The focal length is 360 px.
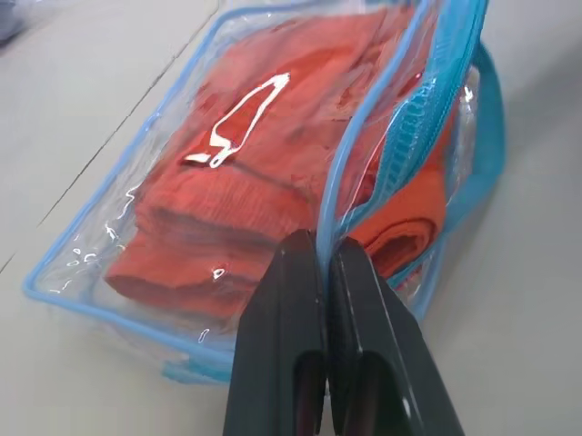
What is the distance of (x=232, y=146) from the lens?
14.6 centimetres

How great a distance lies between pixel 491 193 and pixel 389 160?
9.4cm

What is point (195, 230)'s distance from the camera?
0.437 feet

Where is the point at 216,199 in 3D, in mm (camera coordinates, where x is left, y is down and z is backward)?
(27, -7, -130)

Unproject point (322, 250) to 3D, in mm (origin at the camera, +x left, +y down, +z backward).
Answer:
(-7, 7, -81)

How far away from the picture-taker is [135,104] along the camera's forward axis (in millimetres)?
306

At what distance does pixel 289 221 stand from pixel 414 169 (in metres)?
0.04

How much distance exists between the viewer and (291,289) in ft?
0.22

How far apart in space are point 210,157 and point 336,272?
9.0 centimetres

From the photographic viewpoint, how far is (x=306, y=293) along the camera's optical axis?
66mm

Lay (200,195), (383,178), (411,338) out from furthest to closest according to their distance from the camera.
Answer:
(200,195) > (383,178) > (411,338)

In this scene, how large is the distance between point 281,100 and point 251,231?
6.2 cm

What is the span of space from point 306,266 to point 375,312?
16 millimetres

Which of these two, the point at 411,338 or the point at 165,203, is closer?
the point at 411,338

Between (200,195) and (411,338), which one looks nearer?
(411,338)

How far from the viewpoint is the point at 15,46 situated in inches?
18.94

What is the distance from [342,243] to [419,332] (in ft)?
0.09

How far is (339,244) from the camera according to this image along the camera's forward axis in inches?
3.29

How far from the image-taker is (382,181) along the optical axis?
0.318ft

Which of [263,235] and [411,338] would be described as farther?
[263,235]

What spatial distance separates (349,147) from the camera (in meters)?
0.10

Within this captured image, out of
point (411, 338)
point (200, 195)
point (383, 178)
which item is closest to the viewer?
point (411, 338)

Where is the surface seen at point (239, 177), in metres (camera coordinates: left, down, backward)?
(0.019, -0.016, -0.134)
